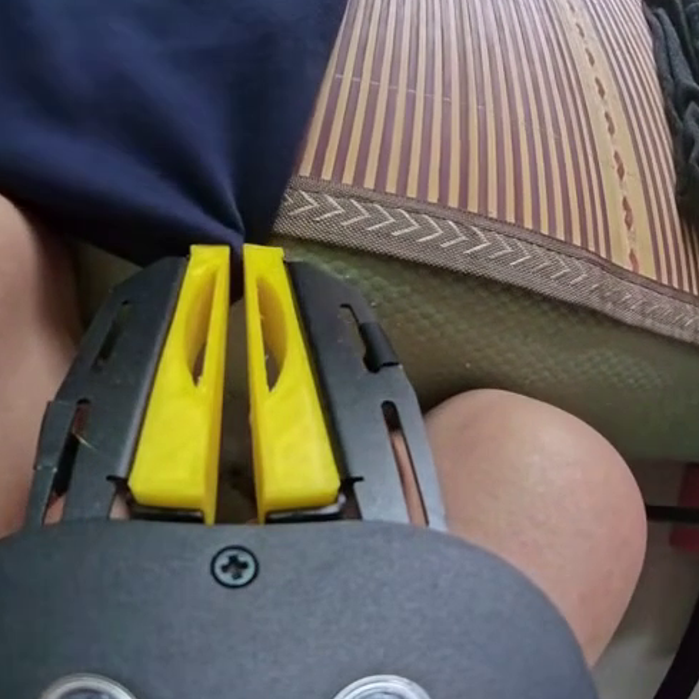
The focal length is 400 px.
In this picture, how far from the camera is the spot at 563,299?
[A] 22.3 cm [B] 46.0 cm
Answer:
A
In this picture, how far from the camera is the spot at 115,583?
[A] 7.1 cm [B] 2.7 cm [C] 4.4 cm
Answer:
C
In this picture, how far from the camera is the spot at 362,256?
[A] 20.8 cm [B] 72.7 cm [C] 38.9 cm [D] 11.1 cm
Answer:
A
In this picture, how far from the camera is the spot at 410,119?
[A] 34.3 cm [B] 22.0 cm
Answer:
B
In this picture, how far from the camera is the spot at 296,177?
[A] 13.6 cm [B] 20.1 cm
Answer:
B
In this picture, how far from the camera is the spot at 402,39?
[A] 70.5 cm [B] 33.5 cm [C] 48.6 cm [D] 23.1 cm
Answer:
D
